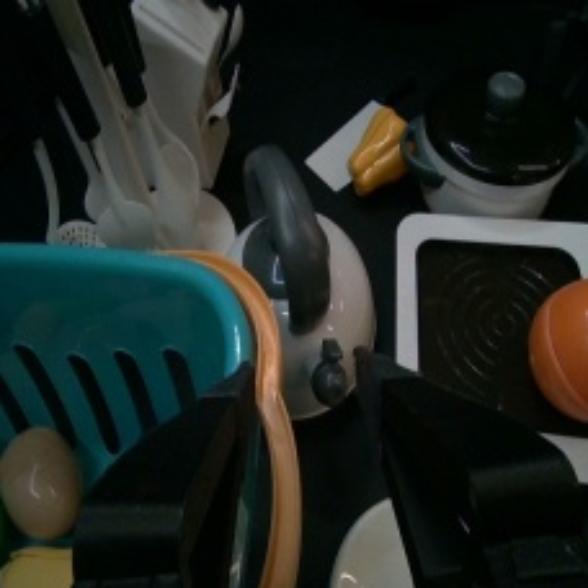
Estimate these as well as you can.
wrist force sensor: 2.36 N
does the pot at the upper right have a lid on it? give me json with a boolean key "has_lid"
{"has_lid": true}
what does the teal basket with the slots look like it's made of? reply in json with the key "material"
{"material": "plastic"}
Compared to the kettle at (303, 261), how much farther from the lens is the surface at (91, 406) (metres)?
0.034
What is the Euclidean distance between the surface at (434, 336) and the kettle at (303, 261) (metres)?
0.118
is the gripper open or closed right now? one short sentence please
the gripper is open.
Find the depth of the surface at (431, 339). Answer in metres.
0.268
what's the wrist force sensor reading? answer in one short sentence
the wrist force sensor reads 2.36 N.
